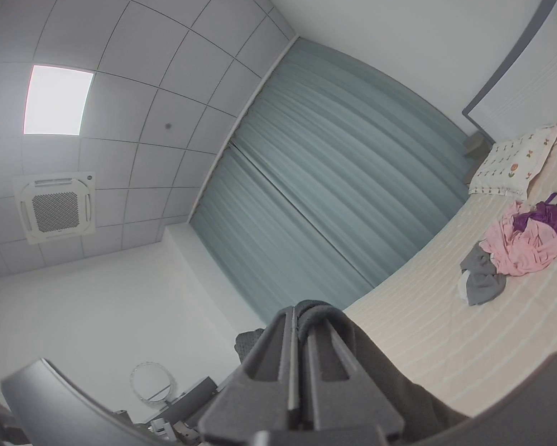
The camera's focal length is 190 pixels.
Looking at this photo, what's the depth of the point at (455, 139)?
~1128 mm

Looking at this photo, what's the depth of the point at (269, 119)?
~2074 mm

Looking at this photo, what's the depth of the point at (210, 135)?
~2195 mm

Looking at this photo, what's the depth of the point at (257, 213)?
~2351 mm

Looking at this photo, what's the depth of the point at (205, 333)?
~2340 mm

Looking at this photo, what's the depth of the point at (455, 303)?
~498 mm

